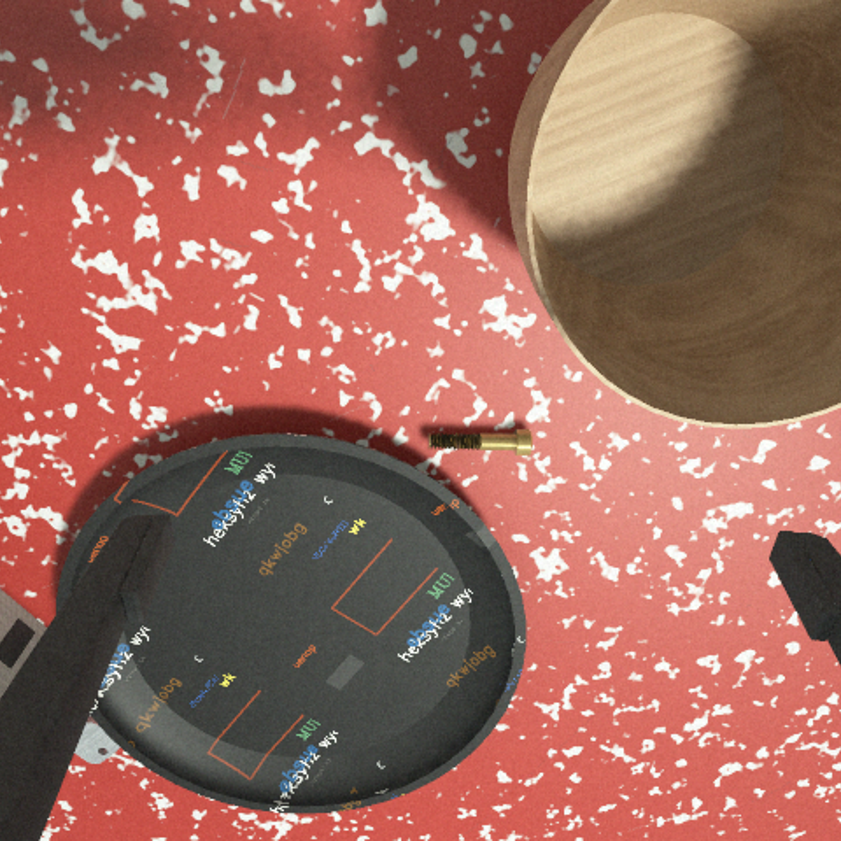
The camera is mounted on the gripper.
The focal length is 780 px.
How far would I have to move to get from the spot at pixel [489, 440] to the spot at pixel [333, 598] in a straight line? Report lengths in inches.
approx. 3.5 in
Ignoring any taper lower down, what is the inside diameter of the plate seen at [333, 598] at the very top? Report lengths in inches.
approx. 6.5 in
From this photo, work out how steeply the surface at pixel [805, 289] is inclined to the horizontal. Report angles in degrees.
approx. 82 deg
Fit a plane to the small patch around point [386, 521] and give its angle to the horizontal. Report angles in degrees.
approx. 0 deg
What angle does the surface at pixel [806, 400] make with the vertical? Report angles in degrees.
approx. 0 deg
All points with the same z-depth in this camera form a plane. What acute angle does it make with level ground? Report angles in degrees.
approx. 23 deg
